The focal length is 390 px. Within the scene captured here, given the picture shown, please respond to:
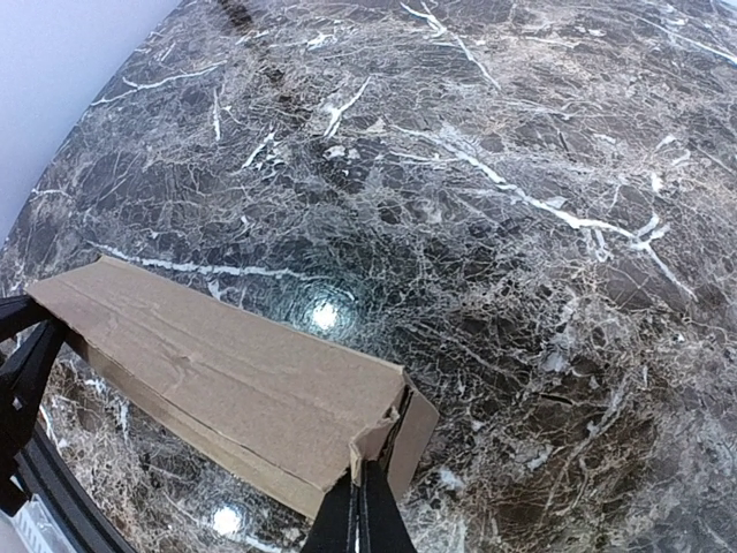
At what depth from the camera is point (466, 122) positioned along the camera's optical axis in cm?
25.5

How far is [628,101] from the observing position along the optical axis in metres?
0.224

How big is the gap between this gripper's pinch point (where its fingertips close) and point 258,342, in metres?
0.059

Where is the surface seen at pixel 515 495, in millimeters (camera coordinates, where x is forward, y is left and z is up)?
(165, -78, -108)

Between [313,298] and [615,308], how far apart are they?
0.176m

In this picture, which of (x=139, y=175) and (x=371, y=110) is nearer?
(x=371, y=110)

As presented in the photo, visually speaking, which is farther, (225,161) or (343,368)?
(225,161)

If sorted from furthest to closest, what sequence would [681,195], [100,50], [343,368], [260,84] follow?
[100,50]
[260,84]
[681,195]
[343,368]

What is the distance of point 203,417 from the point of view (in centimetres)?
10.4

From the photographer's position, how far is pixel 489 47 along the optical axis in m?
0.278

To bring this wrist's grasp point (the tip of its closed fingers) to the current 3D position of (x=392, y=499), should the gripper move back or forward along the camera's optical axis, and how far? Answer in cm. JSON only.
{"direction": "back", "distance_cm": 2.0}

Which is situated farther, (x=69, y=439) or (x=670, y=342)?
(x=69, y=439)

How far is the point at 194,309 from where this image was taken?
0.146 metres

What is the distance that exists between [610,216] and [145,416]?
0.333 metres

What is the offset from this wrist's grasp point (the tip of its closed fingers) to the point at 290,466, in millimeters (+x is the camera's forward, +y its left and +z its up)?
(-4, 17, 5)

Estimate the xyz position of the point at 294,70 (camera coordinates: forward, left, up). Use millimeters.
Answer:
(334, 60, 194)

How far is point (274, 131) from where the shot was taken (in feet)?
1.005

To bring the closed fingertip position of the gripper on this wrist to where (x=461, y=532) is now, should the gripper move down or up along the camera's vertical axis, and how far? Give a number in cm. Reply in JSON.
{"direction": "down", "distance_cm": 7.6}

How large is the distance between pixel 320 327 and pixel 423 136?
5.80 inches

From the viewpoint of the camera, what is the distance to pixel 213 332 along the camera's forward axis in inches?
5.33

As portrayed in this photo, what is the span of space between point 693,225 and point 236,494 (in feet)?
1.066

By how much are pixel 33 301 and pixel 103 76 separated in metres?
0.541

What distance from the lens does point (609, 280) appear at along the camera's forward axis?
0.621 ft

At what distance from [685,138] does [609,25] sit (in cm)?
13.9

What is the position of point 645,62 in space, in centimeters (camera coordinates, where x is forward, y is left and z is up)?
(23.1, -23.6, 17.6)

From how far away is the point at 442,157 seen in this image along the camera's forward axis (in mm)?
249

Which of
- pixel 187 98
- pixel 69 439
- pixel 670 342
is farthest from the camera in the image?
pixel 187 98
